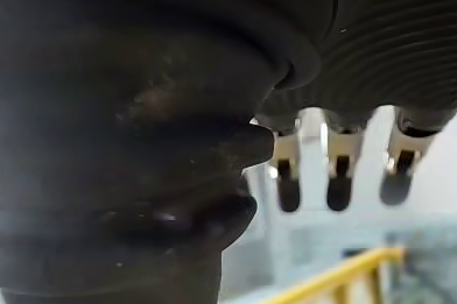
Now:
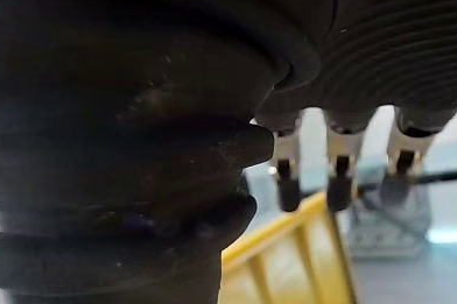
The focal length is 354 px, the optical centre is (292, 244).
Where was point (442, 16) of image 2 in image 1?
on the gripper
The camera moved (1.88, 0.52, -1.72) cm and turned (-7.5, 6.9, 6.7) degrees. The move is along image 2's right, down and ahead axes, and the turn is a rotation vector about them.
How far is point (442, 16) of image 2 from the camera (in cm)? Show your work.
In image 1: it moves with the camera, so can't triangulate
Estimated depth ≈ 6.7 cm
